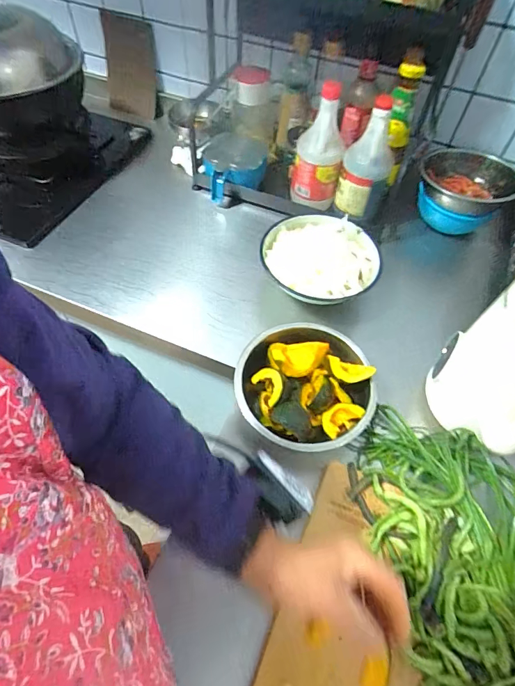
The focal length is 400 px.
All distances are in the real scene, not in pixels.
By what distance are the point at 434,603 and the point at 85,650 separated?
383mm

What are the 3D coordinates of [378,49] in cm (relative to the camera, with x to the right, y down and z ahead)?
(21.8, -53.2, 71.4)

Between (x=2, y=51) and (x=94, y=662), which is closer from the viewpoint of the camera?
(x=94, y=662)

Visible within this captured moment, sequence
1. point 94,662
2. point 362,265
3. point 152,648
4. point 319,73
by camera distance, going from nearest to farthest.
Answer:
point 94,662, point 152,648, point 362,265, point 319,73

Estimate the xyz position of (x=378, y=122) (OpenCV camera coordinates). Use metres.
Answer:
(0.197, -0.358, 0.642)

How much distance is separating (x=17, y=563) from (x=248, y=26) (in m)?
0.961

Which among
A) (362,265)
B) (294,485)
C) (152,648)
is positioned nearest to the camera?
(152,648)

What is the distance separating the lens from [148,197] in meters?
0.862

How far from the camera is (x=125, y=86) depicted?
41.01 inches

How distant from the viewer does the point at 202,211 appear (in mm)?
828

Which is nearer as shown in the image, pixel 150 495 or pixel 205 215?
pixel 150 495

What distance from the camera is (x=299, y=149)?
0.734 m

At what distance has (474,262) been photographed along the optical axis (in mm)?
834

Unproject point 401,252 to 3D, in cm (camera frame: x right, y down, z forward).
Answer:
(30.1, -19.0, 82.7)

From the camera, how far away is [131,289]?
2.293ft

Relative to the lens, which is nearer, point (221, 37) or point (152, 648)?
point (152, 648)

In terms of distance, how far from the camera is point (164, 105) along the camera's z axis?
101.6 centimetres

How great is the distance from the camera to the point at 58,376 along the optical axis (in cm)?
22.2

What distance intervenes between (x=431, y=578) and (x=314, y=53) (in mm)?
881

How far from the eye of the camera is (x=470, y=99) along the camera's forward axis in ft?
2.459

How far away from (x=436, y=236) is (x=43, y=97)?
0.817 metres

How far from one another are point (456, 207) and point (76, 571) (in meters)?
0.819

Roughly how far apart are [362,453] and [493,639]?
22.6 centimetres
